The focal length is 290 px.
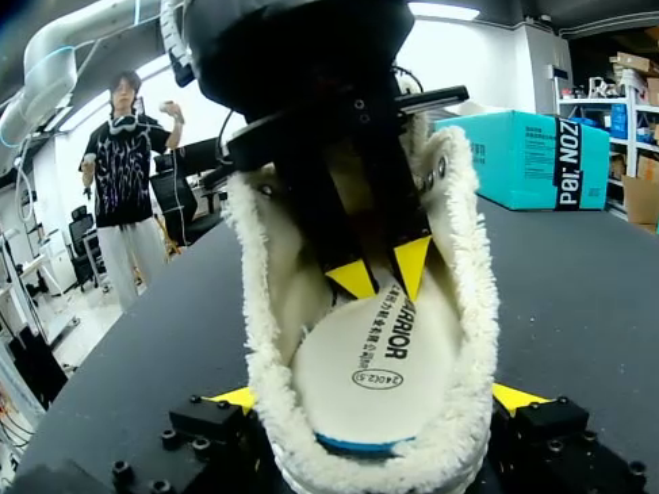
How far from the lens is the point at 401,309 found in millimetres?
124

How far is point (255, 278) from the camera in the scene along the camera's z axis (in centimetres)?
10.0

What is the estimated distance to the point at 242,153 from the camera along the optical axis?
12.0 centimetres

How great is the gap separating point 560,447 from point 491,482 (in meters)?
0.035

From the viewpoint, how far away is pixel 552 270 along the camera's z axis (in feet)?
0.596

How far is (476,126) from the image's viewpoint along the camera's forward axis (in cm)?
40.8

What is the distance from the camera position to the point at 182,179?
94.40 inches

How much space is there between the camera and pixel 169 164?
7.966ft

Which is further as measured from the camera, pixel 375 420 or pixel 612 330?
pixel 612 330

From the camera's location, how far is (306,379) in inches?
3.41

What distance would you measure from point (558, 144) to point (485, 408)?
427 millimetres

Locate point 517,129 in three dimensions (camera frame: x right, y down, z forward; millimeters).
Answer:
(245, -170, 301)

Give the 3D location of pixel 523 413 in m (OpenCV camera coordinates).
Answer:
(0.051, 0.045, 0.054)

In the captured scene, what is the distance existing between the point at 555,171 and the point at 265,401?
1.485 ft

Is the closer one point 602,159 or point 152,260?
point 602,159

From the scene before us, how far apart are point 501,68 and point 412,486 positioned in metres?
3.930

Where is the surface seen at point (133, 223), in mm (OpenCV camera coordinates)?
(-1232, -174, 1465)

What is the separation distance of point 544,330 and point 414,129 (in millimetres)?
136

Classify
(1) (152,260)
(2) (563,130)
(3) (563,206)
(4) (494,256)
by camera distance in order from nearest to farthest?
(4) (494,256) → (2) (563,130) → (3) (563,206) → (1) (152,260)

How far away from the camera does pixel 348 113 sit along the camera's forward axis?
0.114 metres

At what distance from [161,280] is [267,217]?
9.69 inches

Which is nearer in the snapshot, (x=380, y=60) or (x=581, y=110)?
(x=380, y=60)

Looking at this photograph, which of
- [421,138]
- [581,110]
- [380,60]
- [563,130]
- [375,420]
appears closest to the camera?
[375,420]
